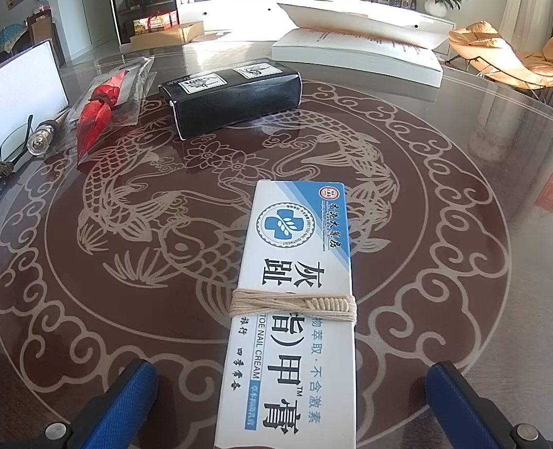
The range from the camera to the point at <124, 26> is 265.9 centimeters.
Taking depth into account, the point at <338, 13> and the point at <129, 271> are 37.7 centimeters apart.
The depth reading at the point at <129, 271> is 14.6 centimeters.
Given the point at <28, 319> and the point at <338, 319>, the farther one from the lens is the point at <28, 319>.
